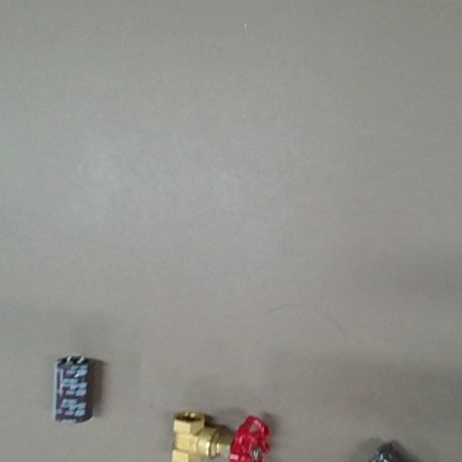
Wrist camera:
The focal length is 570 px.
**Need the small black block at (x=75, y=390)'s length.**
5.1 centimeters.

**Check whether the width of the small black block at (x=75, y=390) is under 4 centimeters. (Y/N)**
Y.

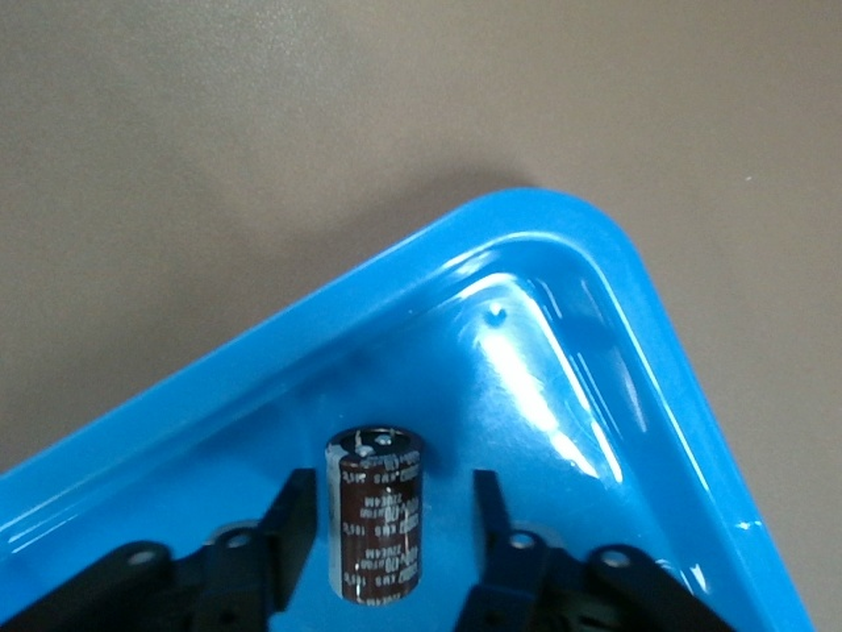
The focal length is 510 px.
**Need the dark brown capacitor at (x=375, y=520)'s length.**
5.1 centimeters.

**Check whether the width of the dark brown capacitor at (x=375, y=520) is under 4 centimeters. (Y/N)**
Y.

